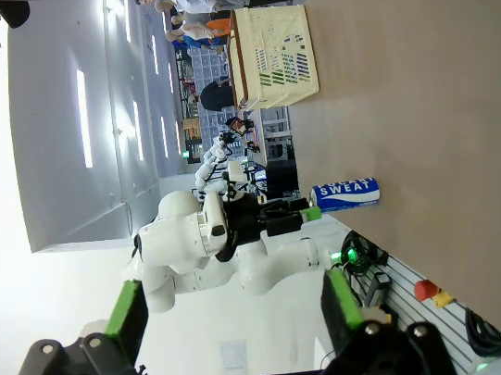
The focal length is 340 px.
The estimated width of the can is 5 cm.
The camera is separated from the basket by 81 cm.
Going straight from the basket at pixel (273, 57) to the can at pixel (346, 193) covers 42 cm.
